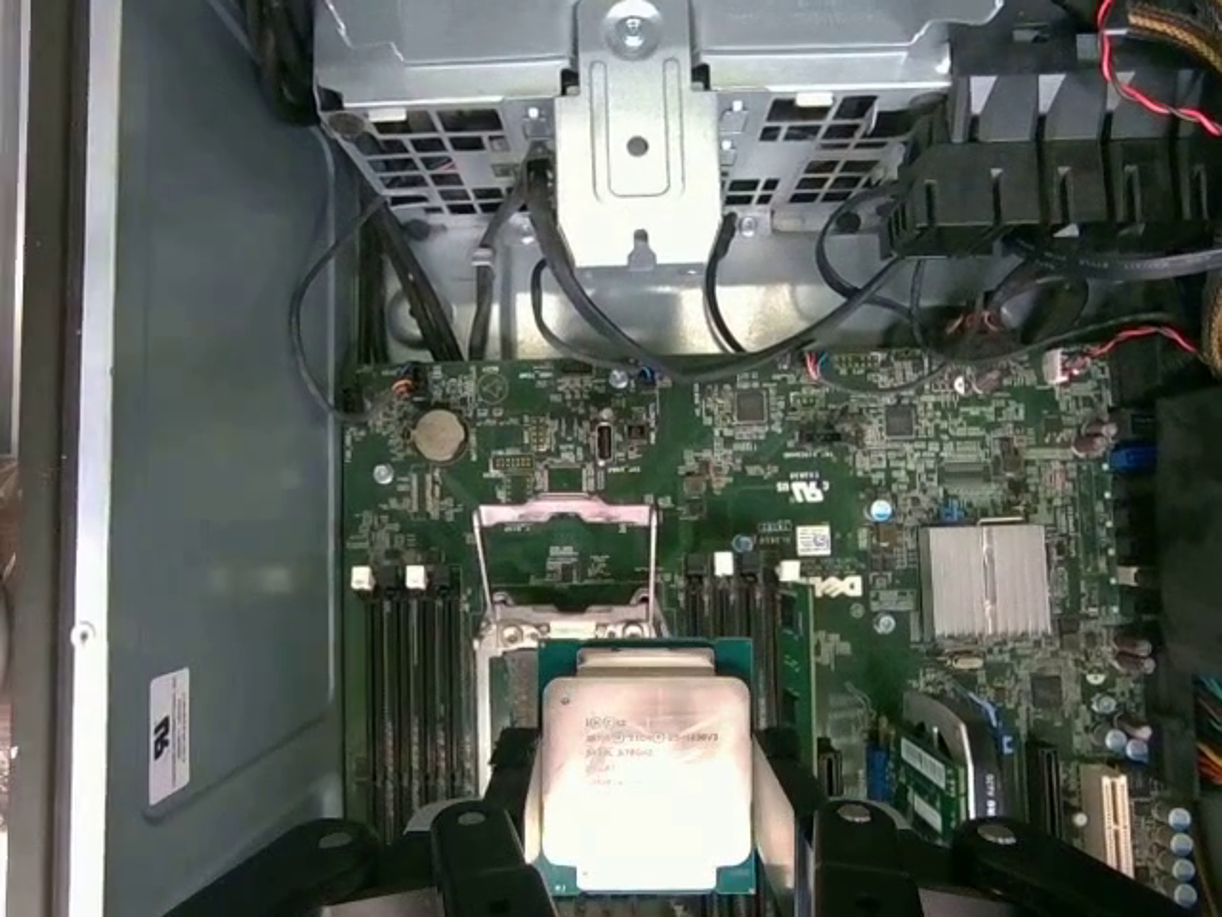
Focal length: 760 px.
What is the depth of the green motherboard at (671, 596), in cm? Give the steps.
True span ≈ 29.5 cm
Edge pixels: (349, 581), (1123, 619)
Span in pixels = √((1123 − 349)² + (619 − 581)²) = 775 px
Depth = focal length × true span ÷ span in pixels = 760 × 29.5 ÷ 775 = 28.9 cm
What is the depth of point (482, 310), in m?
0.317
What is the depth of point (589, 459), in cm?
29.9
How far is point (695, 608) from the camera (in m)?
0.289
